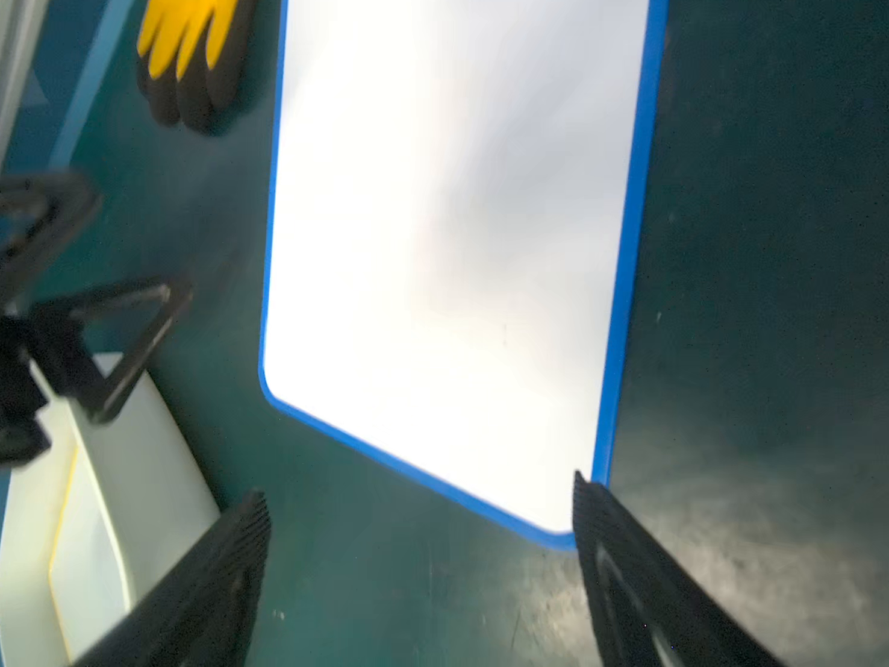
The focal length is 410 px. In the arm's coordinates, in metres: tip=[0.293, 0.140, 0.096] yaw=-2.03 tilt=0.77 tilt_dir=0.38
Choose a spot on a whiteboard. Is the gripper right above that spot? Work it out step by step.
Whiteboard: pixel (458, 226)
Where the gripper would land: (538, 425)
Error right in the picture ≈ -0.036 m
Error up in the picture ≈ 0.080 m
Picture right, in the arm's axes = (cos(yaw), sin(yaw)) = (cos(-2.03), sin(-2.03)) = (-0.443, -0.896)
Picture up, in the arm's axes = (-sin(yaw), cos(yaw)) = (0.896, -0.443)
Move = error right × picture right + error up × picture up = -0.036 × (-0.443, -0.896) + 0.080 × (0.896, -0.443) = (0.088, -0.003) m
Target = tip + move = (0.293, 0.140) + (0.088, -0.003) = (0.381, 0.137) m
Length of the move = √(0.088² + (-0.003)²) = 0.088 m
Lined up (within 0.02 m)? 0.088 ≥ 0.02, so no
